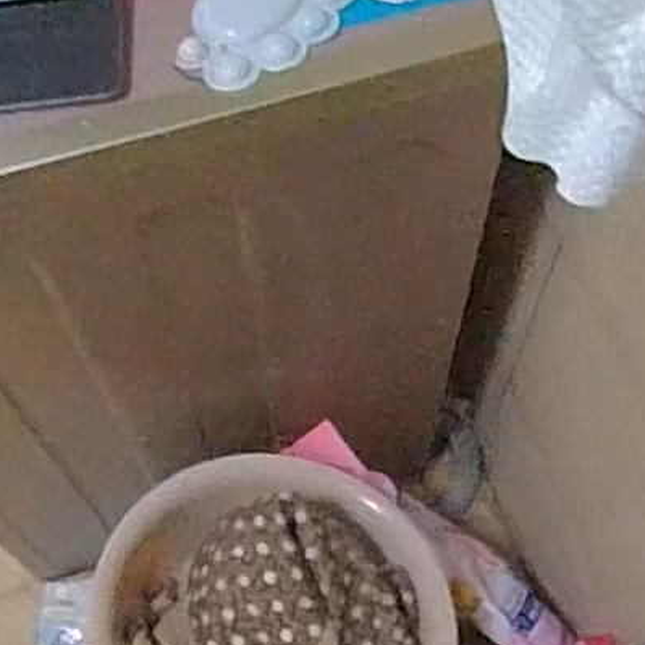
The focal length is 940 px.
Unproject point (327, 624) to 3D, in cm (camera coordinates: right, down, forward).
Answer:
(0.5, 28.2, 86.2)

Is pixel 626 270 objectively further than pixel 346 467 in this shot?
No

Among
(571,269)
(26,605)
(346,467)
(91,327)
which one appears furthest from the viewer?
(26,605)

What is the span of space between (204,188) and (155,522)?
0.393 m

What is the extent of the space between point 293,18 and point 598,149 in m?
0.455

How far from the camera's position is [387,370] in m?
1.018

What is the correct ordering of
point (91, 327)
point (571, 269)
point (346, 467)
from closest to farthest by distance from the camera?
1. point (91, 327)
2. point (571, 269)
3. point (346, 467)

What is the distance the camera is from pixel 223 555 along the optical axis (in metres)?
0.892

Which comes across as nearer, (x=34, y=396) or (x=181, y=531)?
(x=34, y=396)

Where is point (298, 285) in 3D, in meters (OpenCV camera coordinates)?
(-0.022, -0.033, 0.869)

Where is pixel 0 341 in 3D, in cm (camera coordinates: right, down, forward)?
(-26.8, 1.6, 77.6)

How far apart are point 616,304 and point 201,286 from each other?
0.366m

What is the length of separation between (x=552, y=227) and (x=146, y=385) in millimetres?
423

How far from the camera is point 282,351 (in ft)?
3.089

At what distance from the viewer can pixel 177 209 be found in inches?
28.21

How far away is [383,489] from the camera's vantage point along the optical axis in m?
1.061

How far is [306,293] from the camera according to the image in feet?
2.890

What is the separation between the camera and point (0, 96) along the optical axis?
0.626 m

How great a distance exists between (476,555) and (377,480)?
0.163 m

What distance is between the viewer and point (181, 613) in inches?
36.26

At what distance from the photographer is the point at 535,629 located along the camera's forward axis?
1.086 meters

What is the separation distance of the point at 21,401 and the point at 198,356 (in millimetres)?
170
